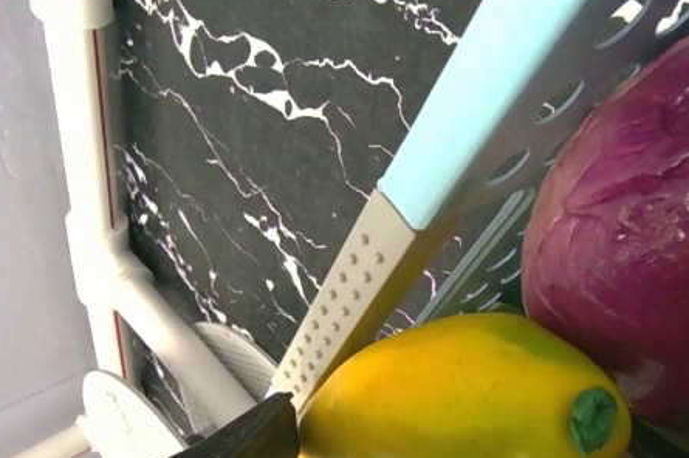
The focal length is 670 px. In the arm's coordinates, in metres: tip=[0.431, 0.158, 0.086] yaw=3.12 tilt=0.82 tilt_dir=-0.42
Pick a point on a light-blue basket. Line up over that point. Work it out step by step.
Light-blue basket: at (590, 5)
Going straight down, the gripper lands at: (435, 408)
Error right in the image ~ 0.032 m
Error up in the image ~ 0.086 m
Image right, in the arm's axes = (cos(yaw), sin(yaw)) = (cos(3.12), sin(3.12)) = (-1.000, 0.022)
Image up, in the arm's axes = (-sin(yaw), cos(yaw)) = (-0.022, -1.000)
Move = error right * image right + error up * image up = 0.032 * (-1.000, 0.022) + 0.086 * (-0.022, -1.000) = (-0.034, -0.085) m
Goal = tip + move = (0.431, 0.158) + (-0.034, -0.085) = (0.397, 0.073) m
Length of the move = sqrt((-0.034)**2 + (-0.085)**2) = 0.092 m
Already lined up (within 0.02 m)? 0.092 >= 0.02, so no
